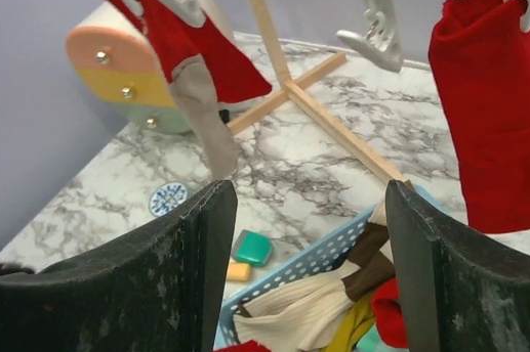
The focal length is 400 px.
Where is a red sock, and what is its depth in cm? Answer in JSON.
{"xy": [390, 324], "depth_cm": 42.2}
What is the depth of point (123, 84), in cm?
66.9
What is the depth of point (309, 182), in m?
0.64
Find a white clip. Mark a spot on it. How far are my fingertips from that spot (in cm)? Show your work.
Where the fingertips would meet: pixel (308, 190), depth ~ 14.9 cm
White clip: pixel (378, 47), depth ~ 20.2 cm
Forward = object depth - fingertip depth = 20.2 - 14.9 = 5.3 cm
Right of the fingertips ~ 3.3 cm
Down from the fingertips ~ -6.5 cm
Total distance = sqrt(forward**2 + right**2 + down**2) = sqrt(5.3**2 + 3.3**2 + (-6.5)**2) = 9.0 cm
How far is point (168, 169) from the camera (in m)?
0.73
